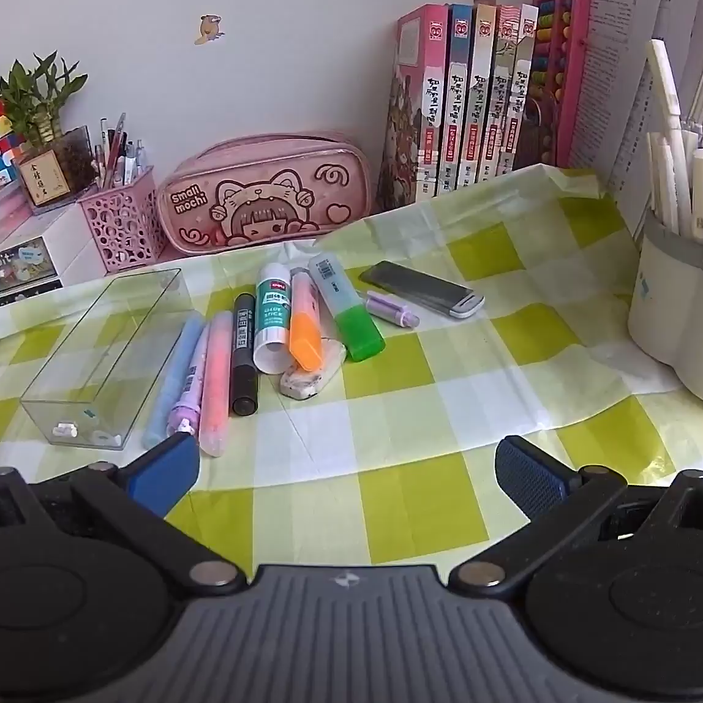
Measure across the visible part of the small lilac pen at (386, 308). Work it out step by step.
True span ≈ 4.6 cm
Opposite edges: (365, 299), (420, 323)
Apparent span = √((420 - 365)² + (323 - 299)²) = 60 px
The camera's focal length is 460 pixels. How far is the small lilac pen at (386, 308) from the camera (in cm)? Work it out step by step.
Distance = focal length · true span / apparent span = 460 · 4.6 / 60 = 35.3 cm
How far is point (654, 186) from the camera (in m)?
0.22
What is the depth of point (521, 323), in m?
0.31
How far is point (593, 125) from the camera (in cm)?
35.4
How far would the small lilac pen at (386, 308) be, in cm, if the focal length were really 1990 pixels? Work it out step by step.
Distance = focal length · true span / apparent span = 1990 · 4.6 / 60 = 152.6 cm
